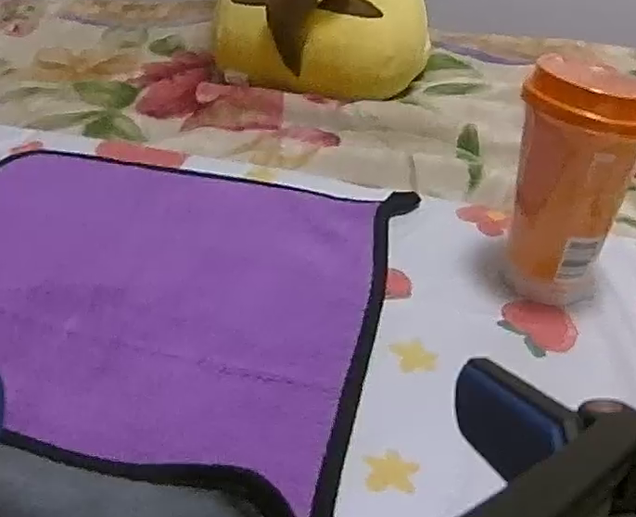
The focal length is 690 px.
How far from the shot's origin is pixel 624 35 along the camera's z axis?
1607 mm

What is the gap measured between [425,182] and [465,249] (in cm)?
13.2

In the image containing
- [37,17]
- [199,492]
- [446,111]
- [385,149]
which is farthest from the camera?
[37,17]

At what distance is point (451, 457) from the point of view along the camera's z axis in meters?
0.30

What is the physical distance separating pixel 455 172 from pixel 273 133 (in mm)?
174

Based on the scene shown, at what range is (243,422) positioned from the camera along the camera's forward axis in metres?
0.30

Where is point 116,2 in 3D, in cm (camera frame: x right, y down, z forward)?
(-31.7, -40.8, 100.6)

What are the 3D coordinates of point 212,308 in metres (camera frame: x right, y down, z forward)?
(-0.057, 0.028, 0.368)

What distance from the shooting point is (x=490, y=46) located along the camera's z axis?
2.991 feet

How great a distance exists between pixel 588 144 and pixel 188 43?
0.64 m

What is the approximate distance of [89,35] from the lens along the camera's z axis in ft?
2.92

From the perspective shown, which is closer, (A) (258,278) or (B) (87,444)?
(B) (87,444)

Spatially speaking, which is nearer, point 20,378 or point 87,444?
point 87,444

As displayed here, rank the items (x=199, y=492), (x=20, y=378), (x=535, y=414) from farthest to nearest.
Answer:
1. (x=20, y=378)
2. (x=199, y=492)
3. (x=535, y=414)

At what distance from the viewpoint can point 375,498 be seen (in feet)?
0.91

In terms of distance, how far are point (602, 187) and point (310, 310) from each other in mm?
178

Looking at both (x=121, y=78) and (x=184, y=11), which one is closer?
(x=121, y=78)

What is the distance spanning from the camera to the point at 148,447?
282mm

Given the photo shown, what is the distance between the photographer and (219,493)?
0.24 metres

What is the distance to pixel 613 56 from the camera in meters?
0.91

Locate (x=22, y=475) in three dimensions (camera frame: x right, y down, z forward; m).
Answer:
(-0.112, 0.087, 0.241)

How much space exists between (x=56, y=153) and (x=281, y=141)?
0.688ft

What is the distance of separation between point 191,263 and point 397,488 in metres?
0.19
